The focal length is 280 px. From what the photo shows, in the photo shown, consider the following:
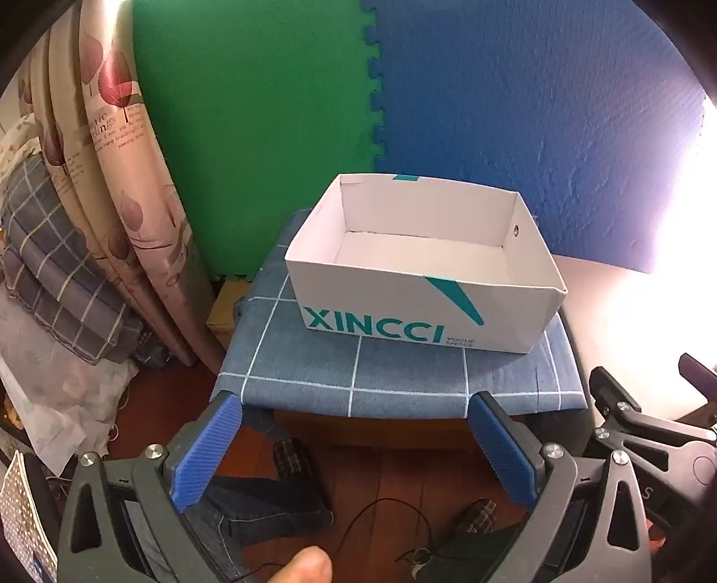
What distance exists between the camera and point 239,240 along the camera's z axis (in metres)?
0.72

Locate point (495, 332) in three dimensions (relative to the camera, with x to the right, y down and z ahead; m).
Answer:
(0.152, 0.025, 0.269)

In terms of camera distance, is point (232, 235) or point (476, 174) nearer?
point (476, 174)

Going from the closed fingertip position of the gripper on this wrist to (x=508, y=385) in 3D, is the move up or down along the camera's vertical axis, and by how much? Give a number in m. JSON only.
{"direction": "down", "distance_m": 0.048}

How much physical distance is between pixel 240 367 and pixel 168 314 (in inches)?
24.42

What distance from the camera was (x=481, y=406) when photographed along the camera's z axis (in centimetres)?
9.9

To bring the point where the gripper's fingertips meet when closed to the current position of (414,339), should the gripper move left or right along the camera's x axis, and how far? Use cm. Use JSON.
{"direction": "right", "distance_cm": 6.8}

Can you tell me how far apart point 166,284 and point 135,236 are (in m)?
0.15

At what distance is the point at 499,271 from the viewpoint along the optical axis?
0.38 meters

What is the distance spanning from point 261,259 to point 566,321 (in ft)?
2.48

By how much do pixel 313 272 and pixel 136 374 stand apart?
1047 mm

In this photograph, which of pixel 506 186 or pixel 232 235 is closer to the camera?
pixel 506 186

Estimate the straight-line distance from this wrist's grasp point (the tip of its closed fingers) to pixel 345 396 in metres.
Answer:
0.16

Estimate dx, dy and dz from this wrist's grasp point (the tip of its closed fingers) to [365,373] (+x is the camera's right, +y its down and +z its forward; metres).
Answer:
(0.012, 0.035, 0.160)

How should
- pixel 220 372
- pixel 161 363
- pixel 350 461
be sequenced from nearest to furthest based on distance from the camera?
1. pixel 220 372
2. pixel 350 461
3. pixel 161 363

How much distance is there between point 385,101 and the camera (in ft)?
1.39

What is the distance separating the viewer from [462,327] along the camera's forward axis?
276 mm

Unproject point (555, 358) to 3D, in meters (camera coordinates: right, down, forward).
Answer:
(0.246, 0.062, 0.270)

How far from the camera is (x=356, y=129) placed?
47.9 centimetres

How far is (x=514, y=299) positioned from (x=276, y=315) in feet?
0.95

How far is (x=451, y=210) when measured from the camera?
1.329 ft

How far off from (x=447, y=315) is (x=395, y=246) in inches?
7.86

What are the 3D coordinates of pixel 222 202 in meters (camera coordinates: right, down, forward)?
(-0.351, -0.279, 0.630)

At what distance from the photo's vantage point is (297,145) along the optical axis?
51.4 cm

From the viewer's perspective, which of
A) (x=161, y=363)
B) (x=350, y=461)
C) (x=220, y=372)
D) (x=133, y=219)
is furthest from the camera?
(x=161, y=363)

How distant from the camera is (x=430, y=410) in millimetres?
261

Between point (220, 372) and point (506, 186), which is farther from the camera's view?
point (506, 186)
